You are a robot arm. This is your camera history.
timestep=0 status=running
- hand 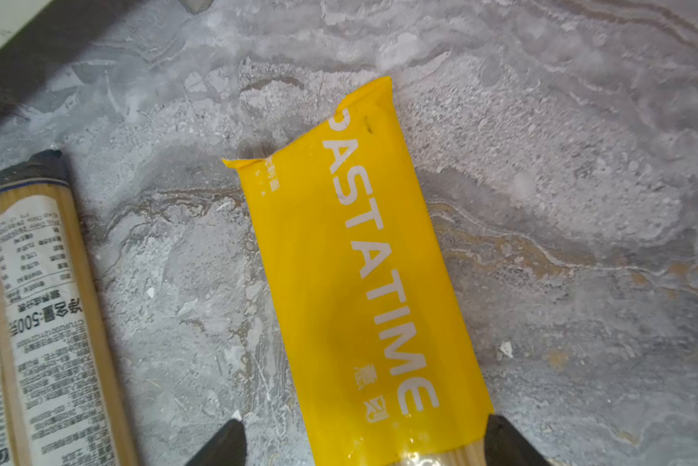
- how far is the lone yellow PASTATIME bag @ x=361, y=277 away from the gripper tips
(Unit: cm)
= 5.9
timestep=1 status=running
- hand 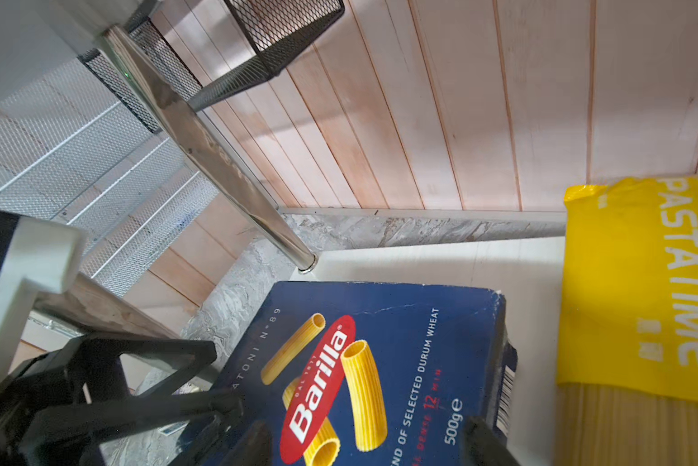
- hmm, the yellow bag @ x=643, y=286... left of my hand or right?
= right
